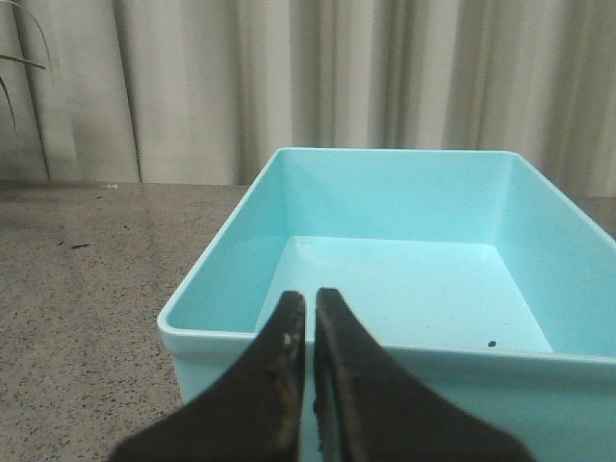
**Question:** Is the separation between the box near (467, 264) and the tool tip below 70cm?
**Answer:** yep

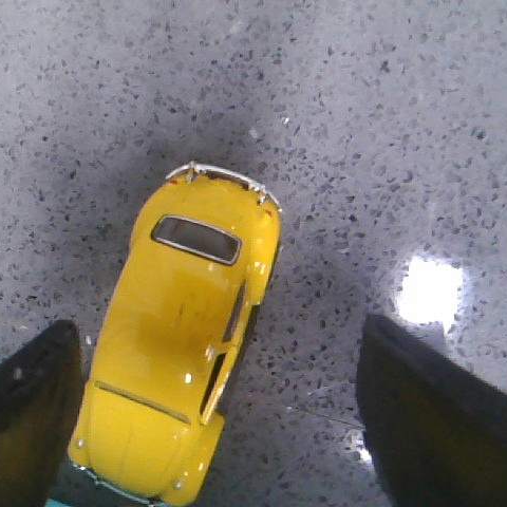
**Question:** Is the separation between the yellow beetle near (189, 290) and the tool tip below 7cm?
**Answer:** yep

